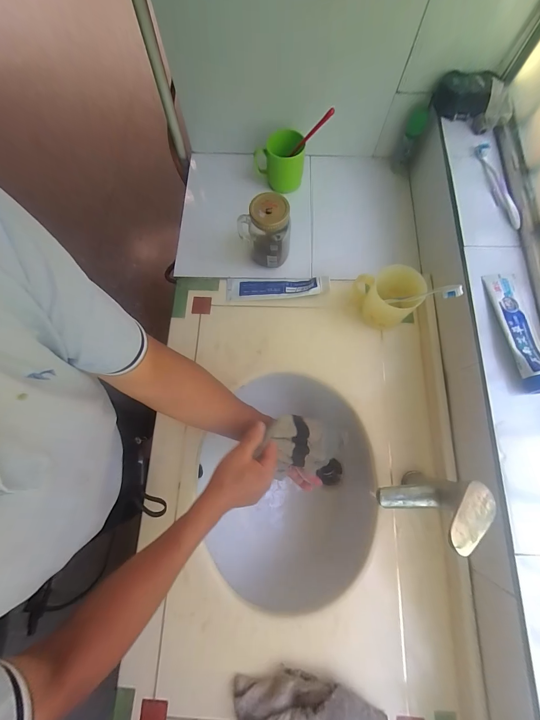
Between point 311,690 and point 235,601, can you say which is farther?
point 235,601

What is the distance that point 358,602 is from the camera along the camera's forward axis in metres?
0.468

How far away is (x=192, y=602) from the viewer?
1.602ft

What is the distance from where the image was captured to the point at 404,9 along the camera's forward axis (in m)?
0.486

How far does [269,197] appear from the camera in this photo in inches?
20.44

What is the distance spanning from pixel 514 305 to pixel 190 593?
70.3 cm

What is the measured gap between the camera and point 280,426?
0.468m

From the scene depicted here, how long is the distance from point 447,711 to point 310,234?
0.884 m

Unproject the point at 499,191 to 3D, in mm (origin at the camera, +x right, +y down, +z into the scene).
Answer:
(404, -296, 509)

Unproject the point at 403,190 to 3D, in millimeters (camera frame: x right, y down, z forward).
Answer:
(341, -435, 740)

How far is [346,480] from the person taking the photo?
2.115 ft

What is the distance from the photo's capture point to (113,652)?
289mm

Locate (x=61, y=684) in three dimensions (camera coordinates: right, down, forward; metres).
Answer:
(-0.194, 0.301, 0.268)

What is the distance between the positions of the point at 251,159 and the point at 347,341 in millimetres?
500

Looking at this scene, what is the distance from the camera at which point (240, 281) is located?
2.043ft

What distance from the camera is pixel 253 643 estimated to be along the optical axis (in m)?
0.470

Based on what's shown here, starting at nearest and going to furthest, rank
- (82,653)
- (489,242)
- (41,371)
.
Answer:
(41,371)
(82,653)
(489,242)

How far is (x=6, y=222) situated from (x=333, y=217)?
34.06 inches

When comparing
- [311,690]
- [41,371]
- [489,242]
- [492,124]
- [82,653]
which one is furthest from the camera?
[492,124]

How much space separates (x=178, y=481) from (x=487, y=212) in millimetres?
756

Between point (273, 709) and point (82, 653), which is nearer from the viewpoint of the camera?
point (82, 653)

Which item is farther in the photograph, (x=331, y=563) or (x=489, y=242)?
(x=331, y=563)

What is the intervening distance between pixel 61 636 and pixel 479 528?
446 millimetres
